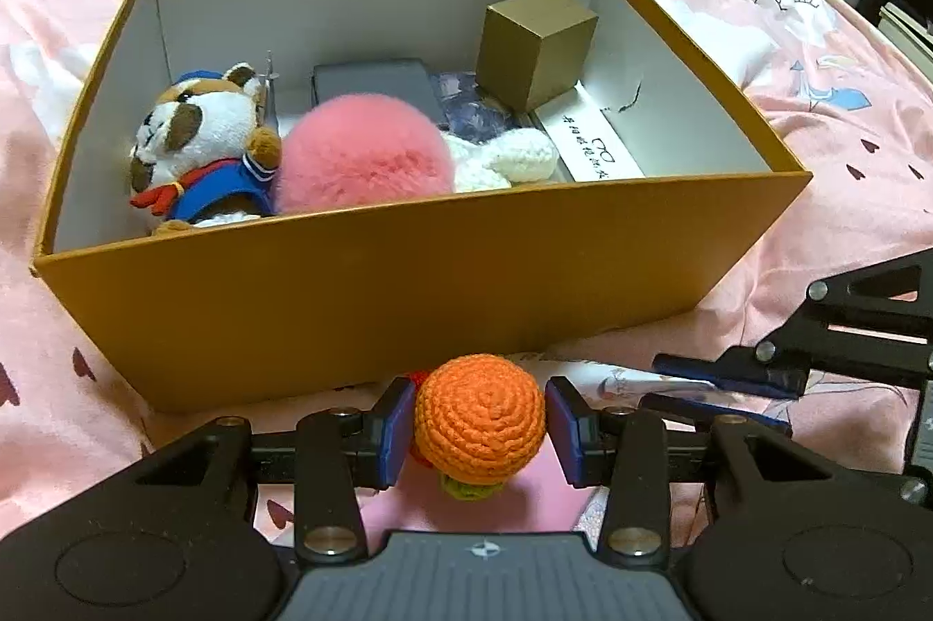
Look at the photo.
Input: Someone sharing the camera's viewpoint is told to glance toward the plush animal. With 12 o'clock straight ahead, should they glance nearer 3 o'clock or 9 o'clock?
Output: 9 o'clock
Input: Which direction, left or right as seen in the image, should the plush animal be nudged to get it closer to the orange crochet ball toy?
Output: right
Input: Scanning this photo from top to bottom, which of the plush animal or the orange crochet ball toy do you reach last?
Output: the orange crochet ball toy
